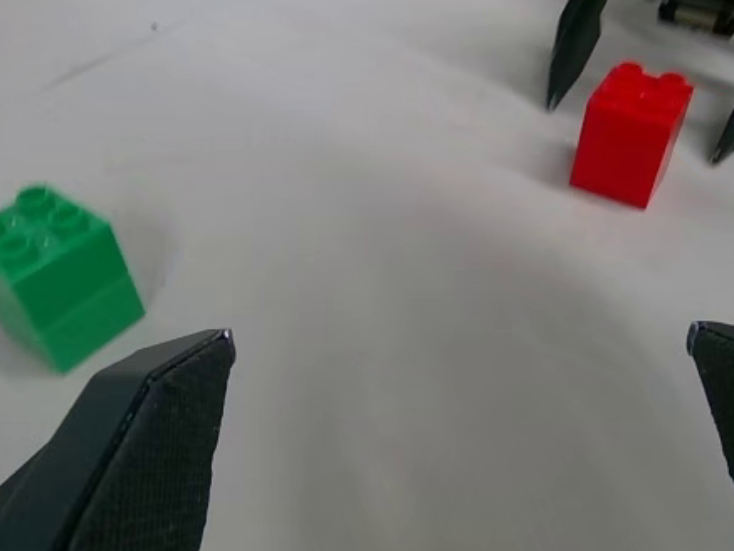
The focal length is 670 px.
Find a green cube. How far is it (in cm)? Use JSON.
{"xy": [47, 272], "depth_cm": 17.3}
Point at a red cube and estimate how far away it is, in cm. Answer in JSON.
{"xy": [634, 131], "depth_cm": 22.8}
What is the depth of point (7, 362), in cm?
20.1
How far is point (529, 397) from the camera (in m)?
0.187
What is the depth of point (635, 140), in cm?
23.0
